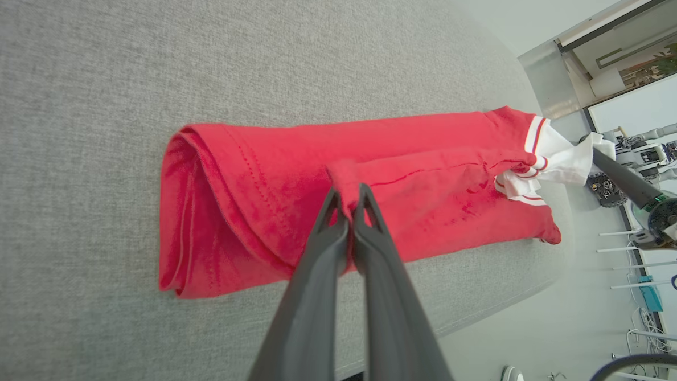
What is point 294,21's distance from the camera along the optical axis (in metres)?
0.190

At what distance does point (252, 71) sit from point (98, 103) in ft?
0.259

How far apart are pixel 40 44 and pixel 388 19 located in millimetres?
260

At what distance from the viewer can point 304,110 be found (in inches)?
7.10

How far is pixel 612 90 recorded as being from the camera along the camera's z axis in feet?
9.761

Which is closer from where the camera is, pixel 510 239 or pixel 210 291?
pixel 210 291

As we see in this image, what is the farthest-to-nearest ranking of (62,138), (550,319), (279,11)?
1. (550,319)
2. (279,11)
3. (62,138)

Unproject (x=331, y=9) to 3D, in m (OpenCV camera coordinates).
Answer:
(-0.006, -0.148, 0.216)

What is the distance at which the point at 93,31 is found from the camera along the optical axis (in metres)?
0.119

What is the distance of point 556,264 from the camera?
44.4 centimetres

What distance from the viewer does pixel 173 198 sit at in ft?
0.421

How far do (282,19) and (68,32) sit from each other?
0.119 meters

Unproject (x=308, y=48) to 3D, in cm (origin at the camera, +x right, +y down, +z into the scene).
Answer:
(-2.2, -10.3, 19.3)

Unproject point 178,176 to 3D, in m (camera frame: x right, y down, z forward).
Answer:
(-0.076, -0.007, 0.130)

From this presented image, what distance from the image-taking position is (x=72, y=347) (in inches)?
4.16

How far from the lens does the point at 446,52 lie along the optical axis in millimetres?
325

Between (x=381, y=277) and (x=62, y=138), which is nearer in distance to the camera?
(x=381, y=277)

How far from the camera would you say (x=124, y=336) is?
0.381 feet

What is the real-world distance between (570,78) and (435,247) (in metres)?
4.237

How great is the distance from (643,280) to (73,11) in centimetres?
355.7

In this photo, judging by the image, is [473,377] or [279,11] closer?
[279,11]

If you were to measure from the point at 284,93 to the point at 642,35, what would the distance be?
14.800 feet

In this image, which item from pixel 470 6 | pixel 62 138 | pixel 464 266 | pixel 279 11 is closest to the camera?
pixel 62 138
